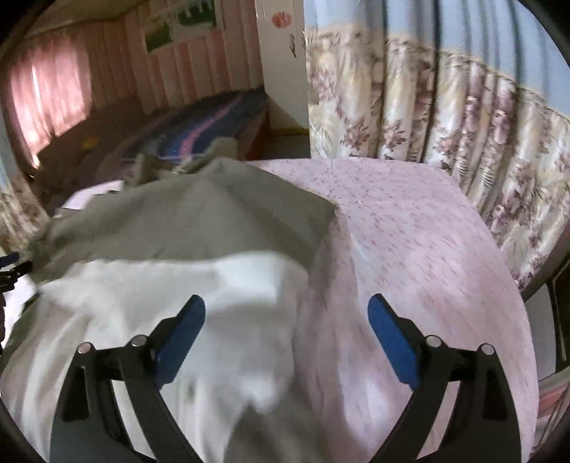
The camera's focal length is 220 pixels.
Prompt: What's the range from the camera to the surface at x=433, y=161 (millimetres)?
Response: 354

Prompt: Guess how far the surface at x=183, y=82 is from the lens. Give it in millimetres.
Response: 2374

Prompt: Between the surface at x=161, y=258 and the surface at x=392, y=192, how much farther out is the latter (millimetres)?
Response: 106

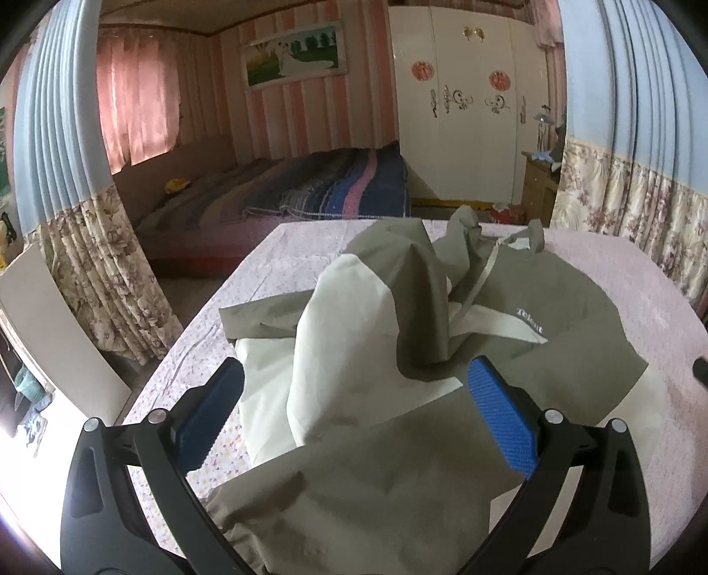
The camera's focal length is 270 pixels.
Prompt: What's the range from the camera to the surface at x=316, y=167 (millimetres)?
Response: 2177

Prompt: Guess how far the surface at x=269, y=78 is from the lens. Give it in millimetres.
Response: 2533

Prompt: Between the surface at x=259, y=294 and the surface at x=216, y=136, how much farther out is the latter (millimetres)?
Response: 2345

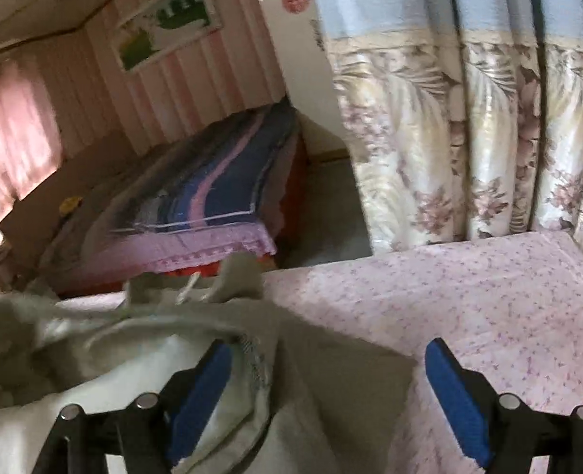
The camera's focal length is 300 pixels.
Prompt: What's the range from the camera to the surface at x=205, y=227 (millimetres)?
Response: 1257

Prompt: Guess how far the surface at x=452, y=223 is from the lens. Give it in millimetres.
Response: 304

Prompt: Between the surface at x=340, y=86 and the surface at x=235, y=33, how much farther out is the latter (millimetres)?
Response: 2072

